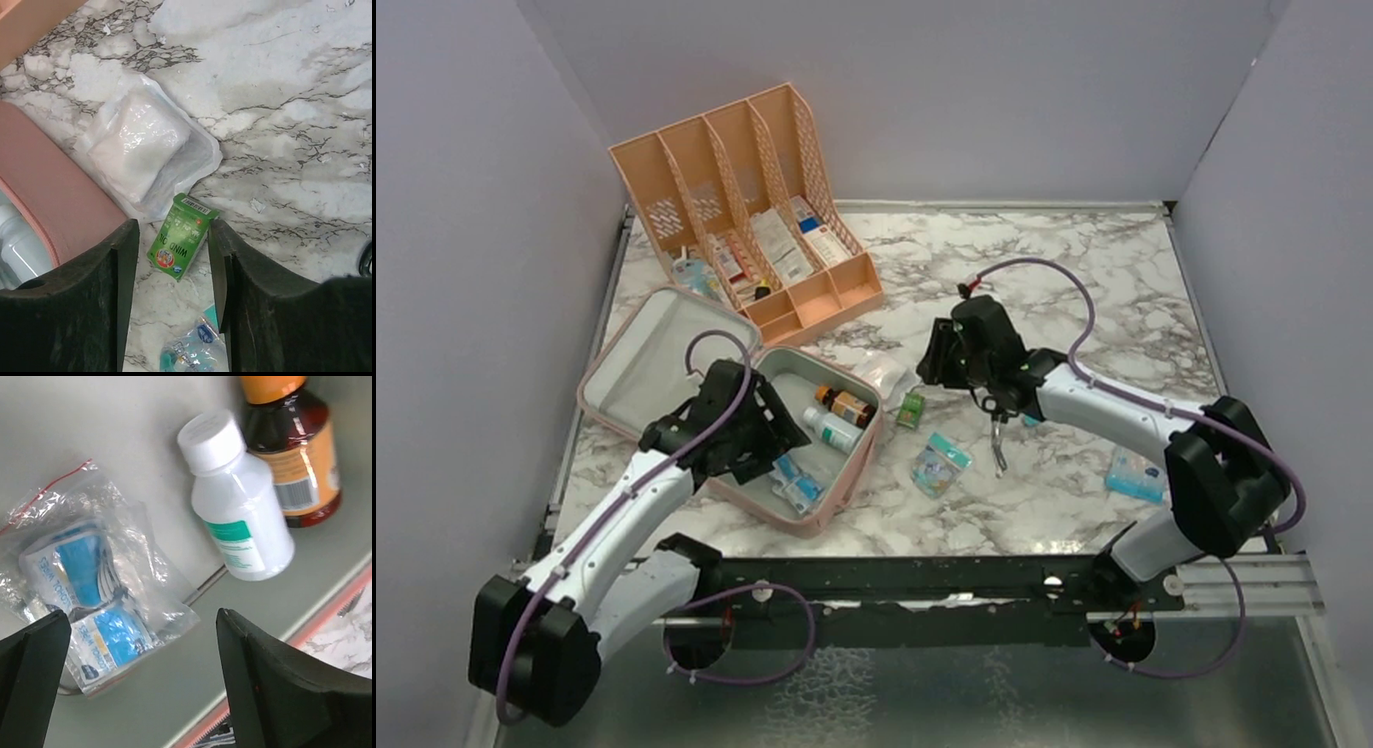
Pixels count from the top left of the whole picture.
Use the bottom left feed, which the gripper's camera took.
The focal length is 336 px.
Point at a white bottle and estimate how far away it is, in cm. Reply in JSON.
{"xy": [236, 502], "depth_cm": 17.0}
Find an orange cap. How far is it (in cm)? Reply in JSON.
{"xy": [273, 382], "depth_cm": 15.7}
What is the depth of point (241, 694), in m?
0.108
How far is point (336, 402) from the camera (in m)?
0.174
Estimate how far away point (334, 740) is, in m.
0.057
